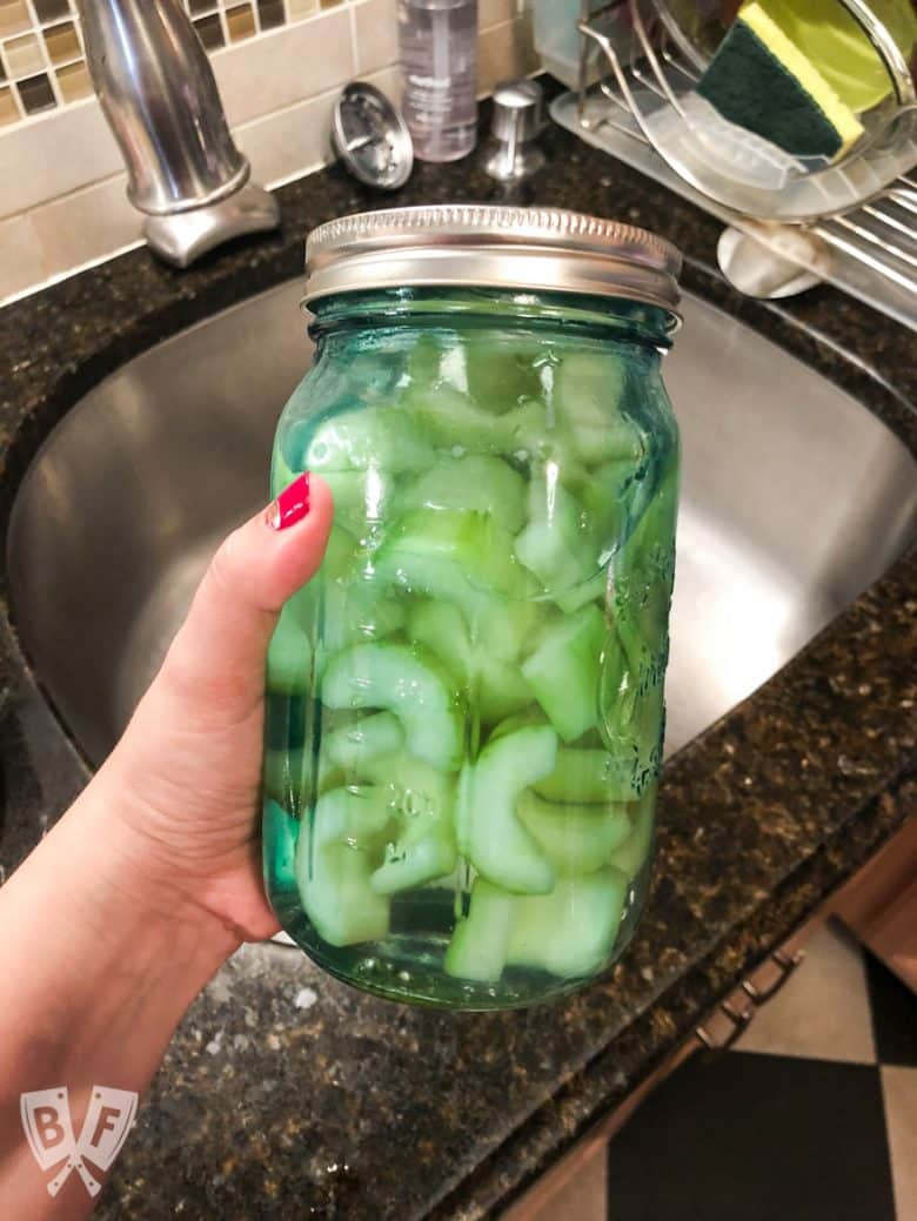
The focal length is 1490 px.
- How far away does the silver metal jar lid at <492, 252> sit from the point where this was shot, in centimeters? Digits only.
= 33.6
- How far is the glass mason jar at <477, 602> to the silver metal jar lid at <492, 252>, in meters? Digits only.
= 0.079
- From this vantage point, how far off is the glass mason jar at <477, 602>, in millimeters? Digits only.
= 337
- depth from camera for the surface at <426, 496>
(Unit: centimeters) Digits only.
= 33.9
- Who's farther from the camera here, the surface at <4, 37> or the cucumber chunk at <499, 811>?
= surface at <4, 37>
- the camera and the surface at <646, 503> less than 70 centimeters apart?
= yes
